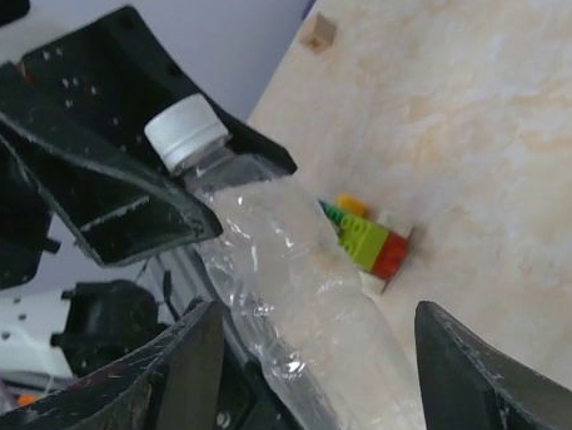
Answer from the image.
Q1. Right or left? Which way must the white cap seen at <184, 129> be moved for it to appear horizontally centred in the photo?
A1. right

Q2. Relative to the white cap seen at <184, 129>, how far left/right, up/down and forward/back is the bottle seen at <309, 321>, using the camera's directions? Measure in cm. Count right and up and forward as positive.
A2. (5.1, -7.8, -0.1)

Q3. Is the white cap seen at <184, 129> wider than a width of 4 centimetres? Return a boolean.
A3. false

